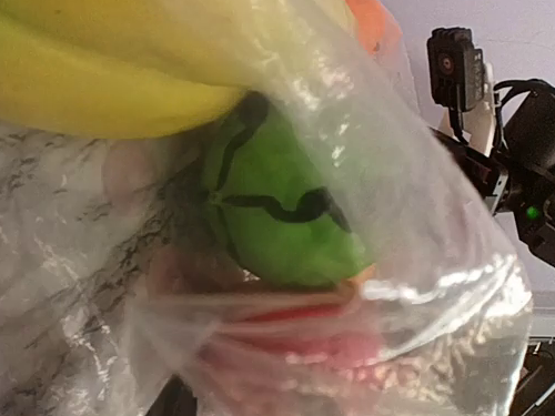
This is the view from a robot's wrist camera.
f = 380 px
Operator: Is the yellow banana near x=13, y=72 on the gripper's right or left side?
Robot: left
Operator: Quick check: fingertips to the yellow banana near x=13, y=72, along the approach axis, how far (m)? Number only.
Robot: 0.006
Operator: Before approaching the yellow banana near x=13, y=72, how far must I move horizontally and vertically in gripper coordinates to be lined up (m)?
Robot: 0.047 left, 0.082 up
